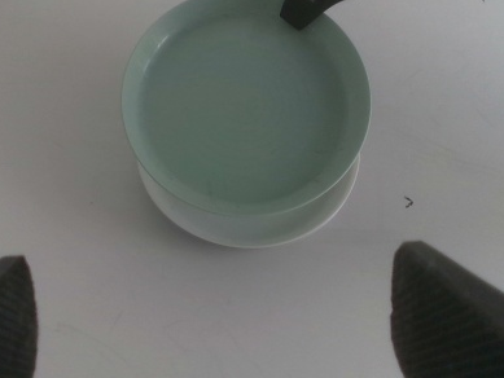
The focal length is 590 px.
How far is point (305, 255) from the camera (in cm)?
46.8
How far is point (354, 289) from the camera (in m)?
0.452
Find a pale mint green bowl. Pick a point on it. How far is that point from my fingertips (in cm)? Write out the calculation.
Where the fingertips would meet: pixel (217, 298), depth ≈ 11.9 cm
Pale mint green bowl: pixel (245, 106), depth ≈ 44.4 cm
Forward = object depth - fingertip depth = 44.4 - 11.9 = 32.5 cm
Right of the fingertips ≈ 3.2 cm
Down from the fingertips ≈ -6.0 cm
Straight-line distance = √(forward² + right² + down²) = √(32.5² + 3.2² + (-6.0)²) = 33.2 cm
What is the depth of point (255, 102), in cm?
44.5
